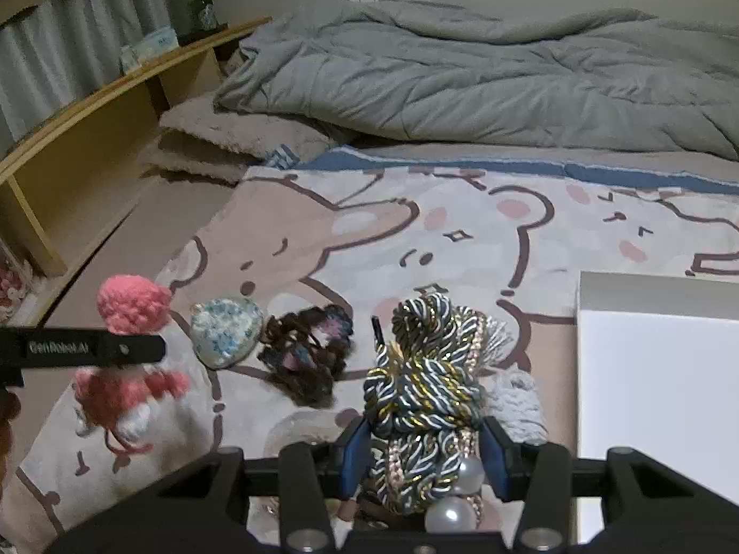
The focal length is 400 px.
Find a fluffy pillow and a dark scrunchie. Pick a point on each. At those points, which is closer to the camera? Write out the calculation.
Fluffy pillow: at (231, 126), depth ≈ 67.1 cm
Dark scrunchie: at (307, 354), depth ≈ 33.3 cm
Depths: 33.3 < 67.1
Closer: dark scrunchie
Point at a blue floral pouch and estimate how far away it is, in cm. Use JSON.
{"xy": [224, 332], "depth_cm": 39.2}
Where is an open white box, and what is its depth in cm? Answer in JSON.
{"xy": [687, 289], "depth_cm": 33.7}
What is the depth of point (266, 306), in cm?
45.1
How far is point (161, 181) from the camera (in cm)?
77.0
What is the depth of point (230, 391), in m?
0.370
